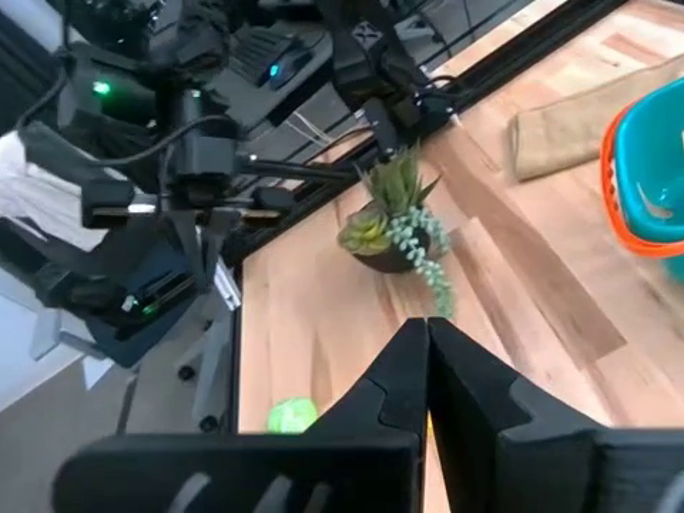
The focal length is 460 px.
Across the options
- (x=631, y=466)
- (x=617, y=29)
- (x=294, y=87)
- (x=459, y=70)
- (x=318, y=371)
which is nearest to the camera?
(x=631, y=466)

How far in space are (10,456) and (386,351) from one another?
367.5 centimetres

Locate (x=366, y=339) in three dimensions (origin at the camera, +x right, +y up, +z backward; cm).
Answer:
(2.9, -9.4, -52.1)

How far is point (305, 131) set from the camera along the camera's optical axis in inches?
114.78

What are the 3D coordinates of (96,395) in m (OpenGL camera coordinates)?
(-1.403, -0.800, -2.792)

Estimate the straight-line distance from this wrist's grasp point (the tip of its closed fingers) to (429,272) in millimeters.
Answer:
393

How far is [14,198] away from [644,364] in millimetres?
1968

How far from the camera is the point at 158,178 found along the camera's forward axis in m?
0.397

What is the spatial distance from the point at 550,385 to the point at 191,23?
436 mm

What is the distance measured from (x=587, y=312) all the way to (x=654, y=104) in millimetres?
181

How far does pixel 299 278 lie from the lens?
674mm

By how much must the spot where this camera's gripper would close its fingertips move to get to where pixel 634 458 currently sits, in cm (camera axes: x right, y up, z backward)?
(0.1, 0.4, 7.5)

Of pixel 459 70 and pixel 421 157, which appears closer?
pixel 421 157

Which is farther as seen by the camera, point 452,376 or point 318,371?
point 318,371

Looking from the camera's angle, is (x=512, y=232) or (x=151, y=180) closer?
(x=151, y=180)

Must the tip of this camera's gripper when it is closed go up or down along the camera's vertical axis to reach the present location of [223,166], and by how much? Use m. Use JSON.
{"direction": "up", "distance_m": 0.094}

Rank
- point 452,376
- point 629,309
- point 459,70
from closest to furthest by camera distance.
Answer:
point 452,376, point 629,309, point 459,70

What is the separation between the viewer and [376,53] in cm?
62.2

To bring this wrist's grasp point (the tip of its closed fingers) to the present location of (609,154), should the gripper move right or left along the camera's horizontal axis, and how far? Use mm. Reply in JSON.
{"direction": "right", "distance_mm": 200}

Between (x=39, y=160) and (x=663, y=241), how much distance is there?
2003 mm

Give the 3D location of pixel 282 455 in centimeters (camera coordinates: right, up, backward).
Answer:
(-0.4, -1.5, -3.5)

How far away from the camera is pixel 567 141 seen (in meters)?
0.507

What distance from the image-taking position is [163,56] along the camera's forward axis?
410 mm

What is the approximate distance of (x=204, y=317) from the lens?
234.3cm

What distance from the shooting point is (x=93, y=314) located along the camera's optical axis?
0.835m

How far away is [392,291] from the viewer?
544mm

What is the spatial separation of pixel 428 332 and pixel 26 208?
78.91 inches
